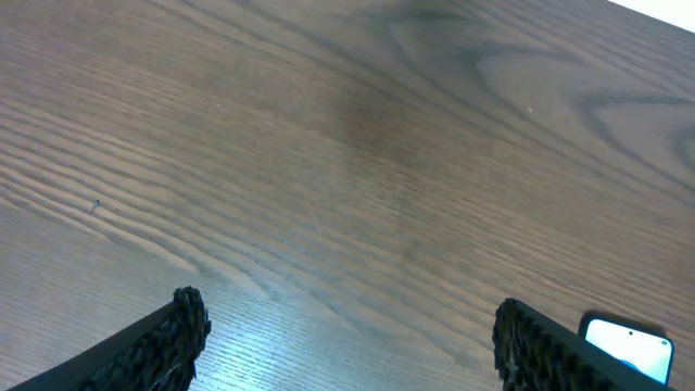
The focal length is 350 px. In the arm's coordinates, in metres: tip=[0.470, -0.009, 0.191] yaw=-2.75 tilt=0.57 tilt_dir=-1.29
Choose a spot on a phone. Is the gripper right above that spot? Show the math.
Phone: pixel (633, 341)
Where the gripper would land: (331, 264)
Error right in the image: about 0.247 m
Error up in the image: about -0.061 m
Image right, in the arm's axes = (cos(yaw), sin(yaw)) = (cos(-2.75), sin(-2.75)) = (-0.924, -0.382)
Image up, in the arm's axes = (-sin(yaw), cos(yaw)) = (0.382, -0.924)
Move = error right * image right + error up * image up = 0.247 * (-0.924, -0.382) + (-0.061) * (0.382, -0.924) = (-0.252, -0.038) m
New position = tip + move = (0.470, -0.009) + (-0.252, -0.038) = (0.218, -0.047) m
Distance to move = sqrt((-0.252)^2 + (-0.038)^2) = 0.255 m
Lined up (within 0.02 m)? 0.255 >= 0.02, so no
